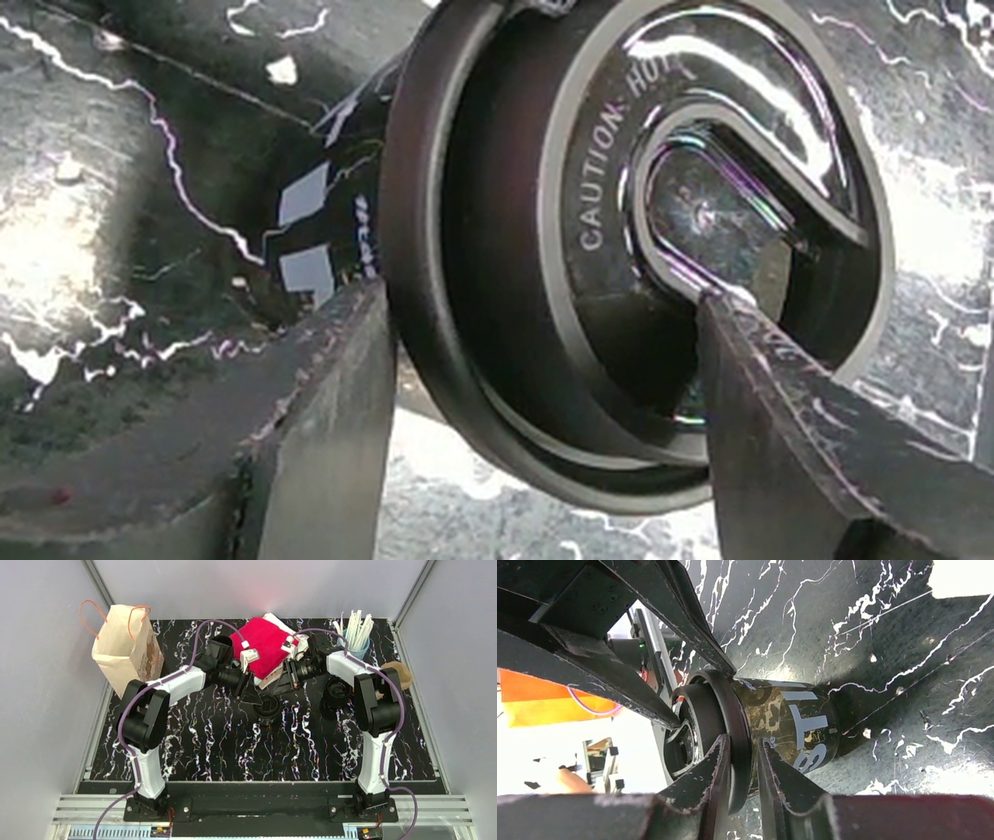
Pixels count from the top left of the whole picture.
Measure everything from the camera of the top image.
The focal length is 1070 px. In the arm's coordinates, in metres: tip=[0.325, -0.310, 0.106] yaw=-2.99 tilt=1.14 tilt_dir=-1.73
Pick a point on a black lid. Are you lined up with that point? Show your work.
Black lid: at (634, 248)
Going straight down, the gripper lands at: (551, 315)
Offset right in the image ≈ 0.006 m
Offset up in the image ≈ 0.009 m
Image right, in the arm's axes = (cos(yaw), sin(yaw)) = (cos(-2.99), sin(-2.99)) = (-0.989, -0.151)
Image up, in the arm's axes = (-sin(yaw), cos(yaw)) = (0.151, -0.989)
Move = offset right · image right + offset up · image up = 0.006 · (-0.989, -0.151) + 0.009 · (0.151, -0.989) = (-0.005, -0.010) m
Target = tip + move = (0.325, -0.310) + (-0.005, -0.010) = (0.320, -0.320) m
Distance to move = √((-0.005)² + (-0.010)²) = 0.011 m
Lined up (within 0.02 m)? 0.011 < 0.02, so yes
